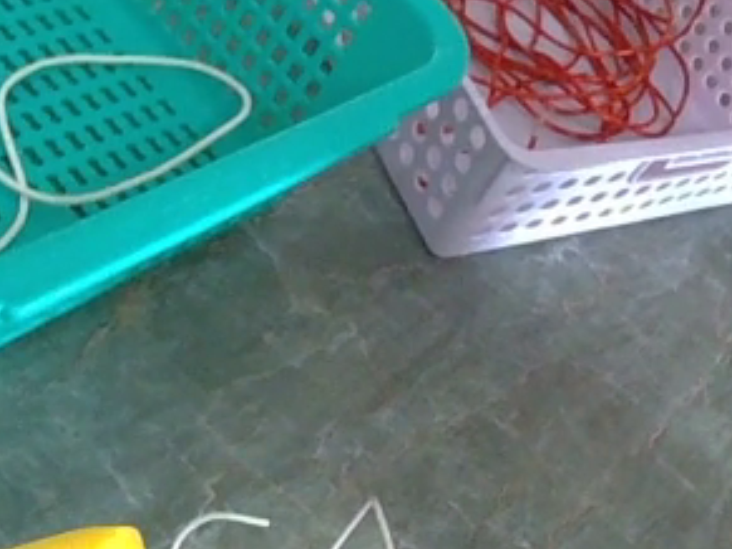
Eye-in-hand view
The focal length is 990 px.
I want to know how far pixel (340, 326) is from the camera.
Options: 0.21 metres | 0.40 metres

0.40 metres

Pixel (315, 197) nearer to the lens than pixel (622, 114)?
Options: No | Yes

Yes

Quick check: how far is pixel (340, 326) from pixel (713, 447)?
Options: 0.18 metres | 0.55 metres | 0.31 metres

0.18 metres

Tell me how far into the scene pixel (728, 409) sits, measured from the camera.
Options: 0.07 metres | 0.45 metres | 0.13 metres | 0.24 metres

0.45 metres

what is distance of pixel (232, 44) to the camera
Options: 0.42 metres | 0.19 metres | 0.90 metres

0.42 metres

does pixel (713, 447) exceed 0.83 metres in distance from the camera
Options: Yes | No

No

